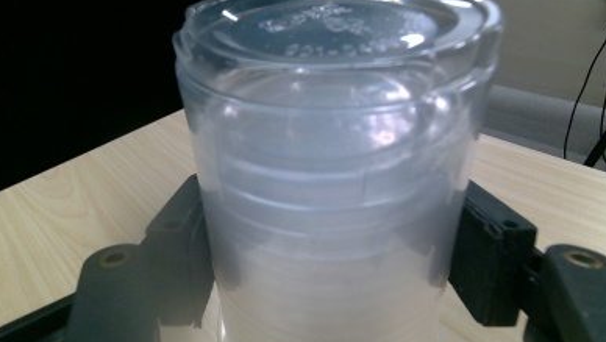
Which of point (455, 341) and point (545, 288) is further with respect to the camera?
point (455, 341)

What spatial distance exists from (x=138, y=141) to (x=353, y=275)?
1.326 ft

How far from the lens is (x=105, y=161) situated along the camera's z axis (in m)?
0.379

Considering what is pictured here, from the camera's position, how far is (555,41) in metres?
1.160

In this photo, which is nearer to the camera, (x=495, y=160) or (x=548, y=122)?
(x=495, y=160)

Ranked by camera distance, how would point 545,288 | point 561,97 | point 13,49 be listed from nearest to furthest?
1. point 545,288
2. point 13,49
3. point 561,97

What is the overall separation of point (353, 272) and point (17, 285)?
0.301 m

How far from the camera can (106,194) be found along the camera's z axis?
0.334 meters

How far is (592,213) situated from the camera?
277 millimetres

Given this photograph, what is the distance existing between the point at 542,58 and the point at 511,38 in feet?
0.421

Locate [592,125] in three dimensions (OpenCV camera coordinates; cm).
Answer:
(100.4, -15.7, 119.3)

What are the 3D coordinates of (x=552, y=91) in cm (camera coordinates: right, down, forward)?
(89.7, -28.7, 123.5)

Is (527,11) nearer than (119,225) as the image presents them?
No

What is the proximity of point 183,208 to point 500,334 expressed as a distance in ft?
0.700

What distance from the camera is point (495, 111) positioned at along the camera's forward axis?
1408 millimetres

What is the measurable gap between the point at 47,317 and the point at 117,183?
1.058 ft

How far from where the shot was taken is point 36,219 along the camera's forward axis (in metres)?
0.310

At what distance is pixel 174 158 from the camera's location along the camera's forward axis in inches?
14.79

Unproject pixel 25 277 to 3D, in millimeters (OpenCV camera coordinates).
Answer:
(-217, 83, 259)

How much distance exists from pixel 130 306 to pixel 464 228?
0.241 ft

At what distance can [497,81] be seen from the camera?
1.353 metres

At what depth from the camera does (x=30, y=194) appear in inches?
13.46

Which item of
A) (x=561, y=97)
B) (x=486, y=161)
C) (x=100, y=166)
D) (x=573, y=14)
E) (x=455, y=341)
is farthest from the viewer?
(x=561, y=97)
